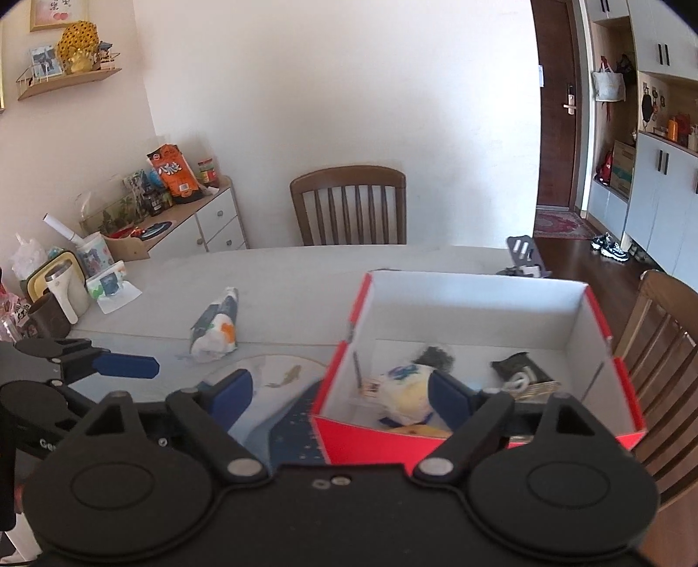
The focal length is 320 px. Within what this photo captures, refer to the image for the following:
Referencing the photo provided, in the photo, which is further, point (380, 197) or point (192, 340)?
point (380, 197)

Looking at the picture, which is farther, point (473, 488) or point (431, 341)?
point (431, 341)

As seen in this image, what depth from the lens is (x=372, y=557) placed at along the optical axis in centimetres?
3.5

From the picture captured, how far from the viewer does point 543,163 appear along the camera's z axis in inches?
92.09

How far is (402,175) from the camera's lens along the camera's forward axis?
110.0cm

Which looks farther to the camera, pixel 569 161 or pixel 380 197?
pixel 569 161

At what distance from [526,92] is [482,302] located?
3.438 feet

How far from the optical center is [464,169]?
1.119 m

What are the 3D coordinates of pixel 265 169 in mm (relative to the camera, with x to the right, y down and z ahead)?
(-324, -534, 1249)

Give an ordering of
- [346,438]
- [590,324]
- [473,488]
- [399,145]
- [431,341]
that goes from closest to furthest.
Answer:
[473,488], [346,438], [590,324], [431,341], [399,145]

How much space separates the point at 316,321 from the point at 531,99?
113.9 centimetres

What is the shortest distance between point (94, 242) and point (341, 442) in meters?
0.912

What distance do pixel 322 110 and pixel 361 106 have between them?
147mm

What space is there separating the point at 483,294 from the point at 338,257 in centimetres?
35.4

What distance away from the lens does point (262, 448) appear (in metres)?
0.327

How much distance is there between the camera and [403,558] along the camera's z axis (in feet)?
0.113

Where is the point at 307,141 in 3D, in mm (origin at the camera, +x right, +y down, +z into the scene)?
(-137, -612, 1155)

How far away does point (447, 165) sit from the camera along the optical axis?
44.36 inches

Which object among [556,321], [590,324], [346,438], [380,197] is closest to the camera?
[346,438]

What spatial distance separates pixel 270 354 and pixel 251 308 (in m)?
0.130

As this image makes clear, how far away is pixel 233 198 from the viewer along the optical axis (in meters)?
1.314

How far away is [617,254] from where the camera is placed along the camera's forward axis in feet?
5.666

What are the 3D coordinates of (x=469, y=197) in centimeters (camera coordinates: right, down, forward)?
(50.5, -40.3, 118.0)
